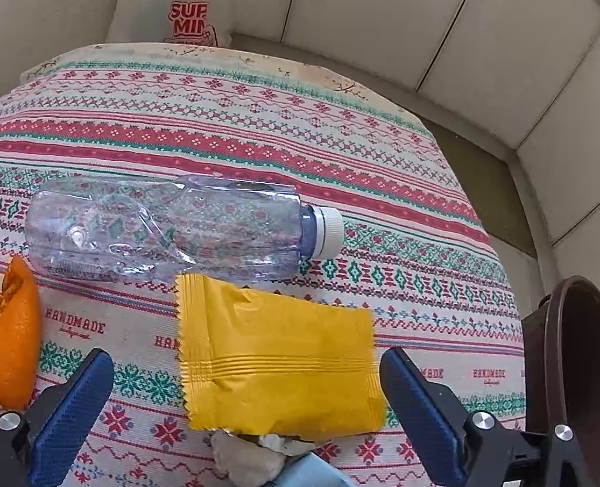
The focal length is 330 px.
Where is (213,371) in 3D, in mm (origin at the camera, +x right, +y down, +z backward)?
(-27, 41, -98)

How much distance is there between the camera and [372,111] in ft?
1.156

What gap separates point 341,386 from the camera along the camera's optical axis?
0.455 feet

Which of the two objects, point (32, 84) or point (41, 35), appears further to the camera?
point (41, 35)

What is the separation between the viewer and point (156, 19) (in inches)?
21.08

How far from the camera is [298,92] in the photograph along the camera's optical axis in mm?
331

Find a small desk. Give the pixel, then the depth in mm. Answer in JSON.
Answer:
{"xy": [195, 136], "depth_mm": 251}

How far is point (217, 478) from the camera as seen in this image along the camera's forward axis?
132mm

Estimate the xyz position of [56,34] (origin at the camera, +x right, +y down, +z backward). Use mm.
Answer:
(-439, -418, -410)

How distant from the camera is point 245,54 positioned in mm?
358

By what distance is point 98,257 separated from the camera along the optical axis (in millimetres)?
141

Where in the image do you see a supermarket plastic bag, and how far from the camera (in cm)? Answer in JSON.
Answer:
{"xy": [174, 1], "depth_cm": 52.0}

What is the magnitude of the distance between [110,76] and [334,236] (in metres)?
0.291

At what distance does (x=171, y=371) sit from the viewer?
0.509 feet

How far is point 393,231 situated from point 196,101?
0.208m

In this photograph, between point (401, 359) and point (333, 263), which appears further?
point (333, 263)

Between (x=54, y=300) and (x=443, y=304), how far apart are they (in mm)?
260

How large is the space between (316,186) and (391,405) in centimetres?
18.9

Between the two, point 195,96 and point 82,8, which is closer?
point 195,96
